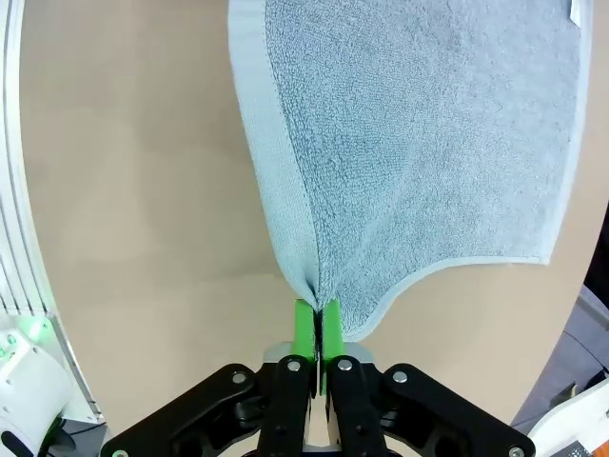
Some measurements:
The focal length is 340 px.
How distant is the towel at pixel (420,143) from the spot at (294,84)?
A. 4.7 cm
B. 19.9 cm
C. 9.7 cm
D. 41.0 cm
C
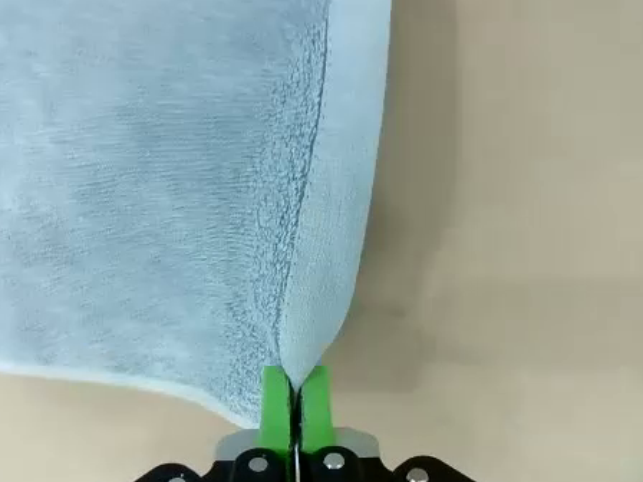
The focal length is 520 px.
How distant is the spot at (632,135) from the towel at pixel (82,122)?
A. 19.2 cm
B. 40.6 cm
A
